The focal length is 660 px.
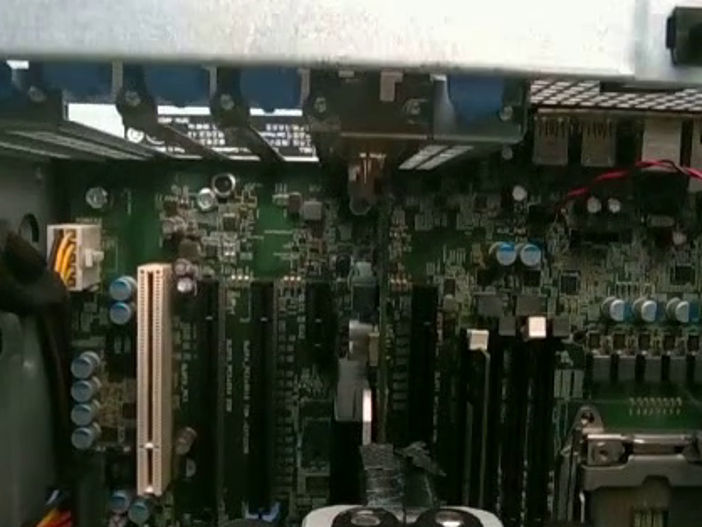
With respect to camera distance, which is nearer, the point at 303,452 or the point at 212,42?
the point at 212,42

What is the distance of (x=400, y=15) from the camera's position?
0.338 feet

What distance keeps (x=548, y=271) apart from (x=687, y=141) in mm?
68

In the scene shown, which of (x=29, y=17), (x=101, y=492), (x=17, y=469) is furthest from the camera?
(x=101, y=492)

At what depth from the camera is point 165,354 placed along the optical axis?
25.1 cm

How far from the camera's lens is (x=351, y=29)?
10.3 cm

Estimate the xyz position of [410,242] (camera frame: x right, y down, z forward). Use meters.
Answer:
(0.023, -0.008, 0.257)

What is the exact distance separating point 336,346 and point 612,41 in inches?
6.82

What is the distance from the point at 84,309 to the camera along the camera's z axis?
10.06 inches

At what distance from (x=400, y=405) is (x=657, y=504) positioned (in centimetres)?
11.3

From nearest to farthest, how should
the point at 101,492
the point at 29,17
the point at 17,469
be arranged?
the point at 29,17
the point at 17,469
the point at 101,492

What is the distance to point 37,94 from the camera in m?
0.142

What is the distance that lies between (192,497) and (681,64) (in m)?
0.231

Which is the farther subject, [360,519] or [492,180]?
[492,180]

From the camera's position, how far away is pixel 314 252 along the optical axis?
25.6 centimetres

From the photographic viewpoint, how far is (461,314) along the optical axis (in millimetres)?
259

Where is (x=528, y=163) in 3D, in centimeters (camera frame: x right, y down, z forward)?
(6.8, -3.8, 25.2)

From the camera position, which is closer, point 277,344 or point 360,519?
point 360,519

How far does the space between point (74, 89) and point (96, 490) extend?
17.1 centimetres

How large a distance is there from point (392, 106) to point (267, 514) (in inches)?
7.16

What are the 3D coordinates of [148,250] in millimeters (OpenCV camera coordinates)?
(-78, -5, 255)

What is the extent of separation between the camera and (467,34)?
104 mm

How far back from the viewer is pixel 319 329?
25.1cm
